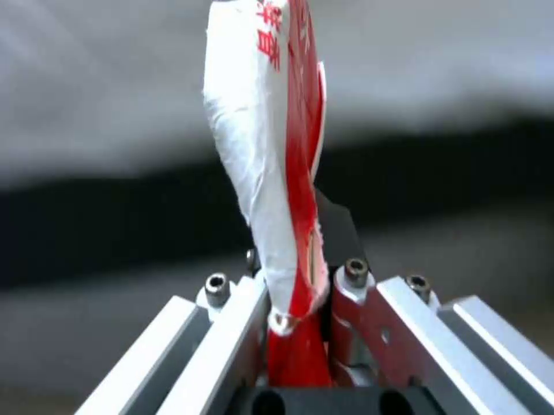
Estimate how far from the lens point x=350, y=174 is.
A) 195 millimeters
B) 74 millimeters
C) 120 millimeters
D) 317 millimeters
D)
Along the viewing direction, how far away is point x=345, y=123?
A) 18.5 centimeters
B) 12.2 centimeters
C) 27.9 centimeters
C)
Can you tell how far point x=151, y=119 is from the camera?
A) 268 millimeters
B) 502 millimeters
A)
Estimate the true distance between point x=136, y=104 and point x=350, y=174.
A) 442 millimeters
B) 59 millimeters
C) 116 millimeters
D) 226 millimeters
D)
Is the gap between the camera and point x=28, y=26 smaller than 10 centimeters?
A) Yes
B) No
B)
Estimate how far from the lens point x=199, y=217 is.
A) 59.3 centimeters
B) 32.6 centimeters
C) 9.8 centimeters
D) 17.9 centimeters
B)
